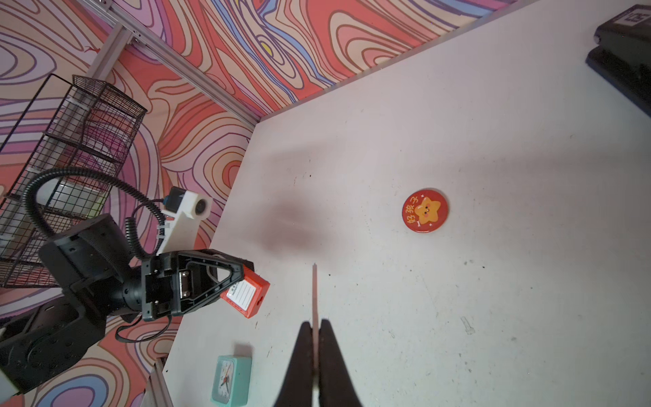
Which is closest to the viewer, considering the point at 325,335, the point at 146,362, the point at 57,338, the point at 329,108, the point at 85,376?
the point at 325,335

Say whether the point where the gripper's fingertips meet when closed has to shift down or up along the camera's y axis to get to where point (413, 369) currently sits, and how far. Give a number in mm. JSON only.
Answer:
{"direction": "down", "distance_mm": 102}

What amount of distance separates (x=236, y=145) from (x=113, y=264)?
22.08 inches

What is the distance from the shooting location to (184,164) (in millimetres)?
673

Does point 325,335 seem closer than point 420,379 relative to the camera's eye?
Yes

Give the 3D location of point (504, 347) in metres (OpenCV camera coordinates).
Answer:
(0.156, 0.111, 0.185)

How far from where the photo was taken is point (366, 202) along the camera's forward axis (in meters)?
0.33

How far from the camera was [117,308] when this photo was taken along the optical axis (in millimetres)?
281

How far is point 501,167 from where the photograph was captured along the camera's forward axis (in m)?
0.23

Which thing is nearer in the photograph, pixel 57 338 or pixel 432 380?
pixel 432 380

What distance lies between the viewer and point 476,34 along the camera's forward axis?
30.9 centimetres

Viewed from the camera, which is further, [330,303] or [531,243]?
[330,303]

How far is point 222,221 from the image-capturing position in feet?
2.16

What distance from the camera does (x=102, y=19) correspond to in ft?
1.76

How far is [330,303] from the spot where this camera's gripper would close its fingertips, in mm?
234

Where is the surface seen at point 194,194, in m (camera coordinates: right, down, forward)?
(-0.152, -0.009, 0.293)

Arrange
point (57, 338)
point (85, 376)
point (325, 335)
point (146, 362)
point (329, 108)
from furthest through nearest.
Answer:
point (146, 362) → point (85, 376) → point (329, 108) → point (57, 338) → point (325, 335)

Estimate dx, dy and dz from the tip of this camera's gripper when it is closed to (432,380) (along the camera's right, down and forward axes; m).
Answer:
(0.112, 0.102, 0.115)

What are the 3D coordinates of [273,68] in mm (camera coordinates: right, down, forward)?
(-97, -312, 566)

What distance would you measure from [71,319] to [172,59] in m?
0.62

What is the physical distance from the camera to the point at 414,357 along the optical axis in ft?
0.74

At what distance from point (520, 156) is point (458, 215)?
0.08 m

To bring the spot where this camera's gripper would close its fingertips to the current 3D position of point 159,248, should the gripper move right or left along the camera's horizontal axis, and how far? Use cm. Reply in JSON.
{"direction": "left", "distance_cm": 18.8}

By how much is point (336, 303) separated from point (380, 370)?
86mm

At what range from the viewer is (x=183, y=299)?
25.7cm

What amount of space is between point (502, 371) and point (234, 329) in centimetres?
41.1

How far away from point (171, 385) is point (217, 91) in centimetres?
74.0
